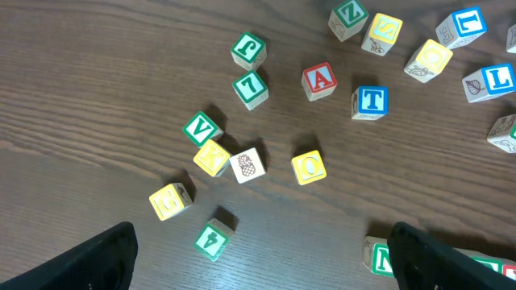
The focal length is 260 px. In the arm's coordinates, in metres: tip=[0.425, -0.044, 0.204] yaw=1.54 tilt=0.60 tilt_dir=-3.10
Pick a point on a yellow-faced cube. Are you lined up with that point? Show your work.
Yellow-faced cube: at (307, 163)
Where the gripper would land if it went straight down: (268, 200)
Offset right in the picture: about 0.042 m
Offset up in the picture: about 0.040 m
Picture right, in the arm's axes = (cos(yaw), sin(yaw)) = (cos(1.54), sin(1.54)) = (0.031, 1.000)
Picture up, in the arm's axes = (-sin(yaw), cos(yaw)) = (-1.000, 0.031)
Move = offset right * picture right + offset up * picture up = 0.042 * (0.031, 1.000) + 0.040 * (-1.000, 0.031) = (-0.039, 0.043) m
Target = tip + move = (0.425, -0.044) + (-0.039, 0.043) = (0.386, -0.001) m
Distance to move = sqrt((-0.039)^2 + 0.043^2) = 0.058 m
Lined up (within 0.02 m)? 0.058 >= 0.02, so no
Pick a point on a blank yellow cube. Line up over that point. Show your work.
Blank yellow cube: at (171, 200)
Where the gripper would land if it went straight down: (268, 200)
Offset right in the picture: about -0.104 m
Offset up in the picture: about 0.000 m
Picture right, in the arm's axes = (cos(yaw), sin(yaw)) = (cos(1.54), sin(1.54)) = (0.031, 1.000)
Picture up, in the arm's axes = (-sin(yaw), cos(yaw)) = (-1.000, 0.031)
Move = offset right * picture right + offset up * picture up = -0.104 * (0.031, 1.000) + 0.000 * (-1.000, 0.031) = (-0.003, -0.104) m
Target = tip + move = (0.425, -0.044) + (-0.003, -0.104) = (0.422, -0.148) m
Distance to move = sqrt((-0.003)^2 + (-0.104)^2) = 0.104 m
Lined up before the move (within 0.02 m)? 0.104 >= 0.02, so no
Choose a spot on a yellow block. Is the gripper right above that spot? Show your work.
Yellow block: at (434, 55)
Where the gripper would land if it went straight down: (268, 200)
Offset right in the picture: about 0.177 m
Offset up in the picture: about 0.157 m
Picture right, in the arm's axes = (cos(yaw), sin(yaw)) = (cos(1.54), sin(1.54)) = (0.031, 1.000)
Picture up, in the arm's axes = (-sin(yaw), cos(yaw)) = (-1.000, 0.031)
Move = offset right * picture right + offset up * picture up = 0.177 * (0.031, 1.000) + 0.157 * (-1.000, 0.031) = (-0.152, 0.182) m
Target = tip + move = (0.425, -0.044) + (-0.152, 0.182) = (0.273, 0.138) m
Distance to move = sqrt((-0.152)^2 + 0.182^2) = 0.237 m
Lined up (within 0.02 m)? 0.237 >= 0.02, so no
